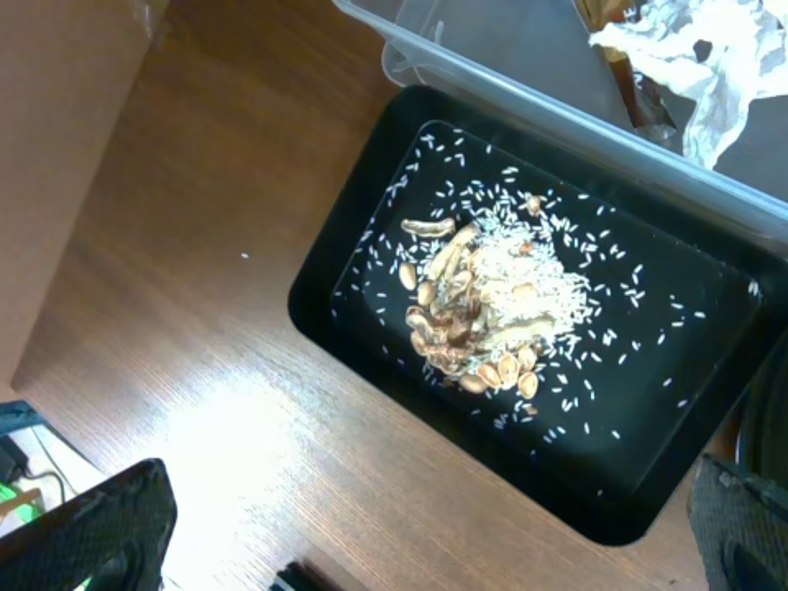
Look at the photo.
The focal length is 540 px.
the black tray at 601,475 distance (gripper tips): 27.8 centimeters
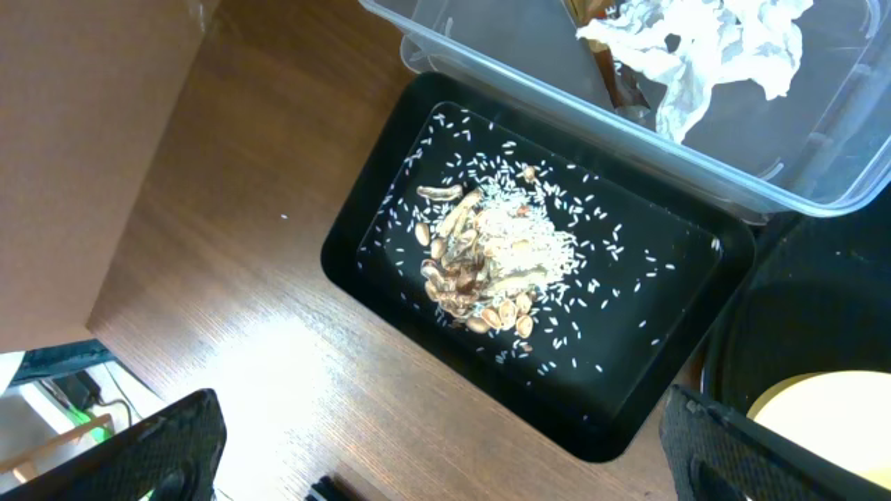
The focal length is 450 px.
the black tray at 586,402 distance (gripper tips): 27.8 centimeters
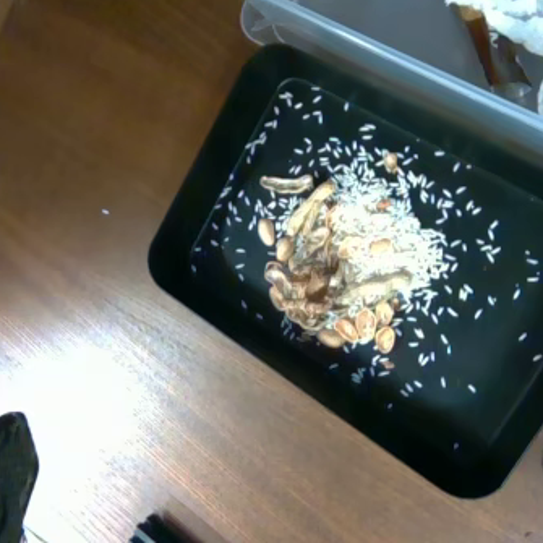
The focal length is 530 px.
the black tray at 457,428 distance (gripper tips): 27.8 centimeters
